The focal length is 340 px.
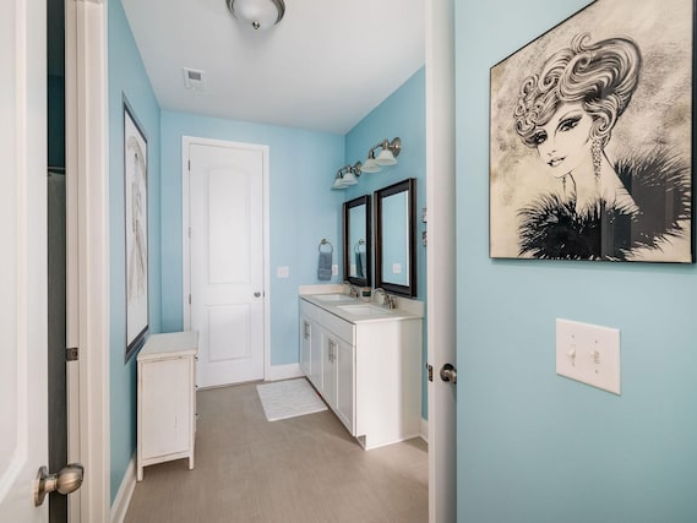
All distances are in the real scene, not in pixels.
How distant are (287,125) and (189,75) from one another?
3.72 feet

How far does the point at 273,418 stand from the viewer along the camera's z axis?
105 inches

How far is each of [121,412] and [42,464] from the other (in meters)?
1.33

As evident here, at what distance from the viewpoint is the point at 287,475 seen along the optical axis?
78.4 inches

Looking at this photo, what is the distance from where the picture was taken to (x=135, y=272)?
198cm

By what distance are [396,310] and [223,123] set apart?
2456 mm

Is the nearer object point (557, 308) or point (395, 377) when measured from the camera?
point (557, 308)

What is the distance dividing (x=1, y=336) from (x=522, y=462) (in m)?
1.10

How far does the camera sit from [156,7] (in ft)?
5.96

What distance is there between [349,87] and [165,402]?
2.57 metres

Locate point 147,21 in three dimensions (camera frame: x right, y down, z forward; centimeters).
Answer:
(-114, -137, 192)

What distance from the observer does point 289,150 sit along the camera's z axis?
140 inches

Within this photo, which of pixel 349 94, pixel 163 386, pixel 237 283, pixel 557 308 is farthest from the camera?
pixel 237 283

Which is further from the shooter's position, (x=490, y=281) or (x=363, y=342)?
(x=363, y=342)

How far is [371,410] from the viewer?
227 centimetres

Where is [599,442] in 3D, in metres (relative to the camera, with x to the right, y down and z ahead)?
(0.52, 0.37, 0.69)

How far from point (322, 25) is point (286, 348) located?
2.82m

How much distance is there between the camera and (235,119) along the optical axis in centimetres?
332

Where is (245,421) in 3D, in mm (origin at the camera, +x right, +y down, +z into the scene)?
(-802, 1253, 2633)

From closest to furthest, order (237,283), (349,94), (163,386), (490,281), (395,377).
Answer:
(490,281), (163,386), (395,377), (349,94), (237,283)

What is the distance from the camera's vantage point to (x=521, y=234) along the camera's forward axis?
2.75 feet

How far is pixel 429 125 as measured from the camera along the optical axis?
1.11 meters
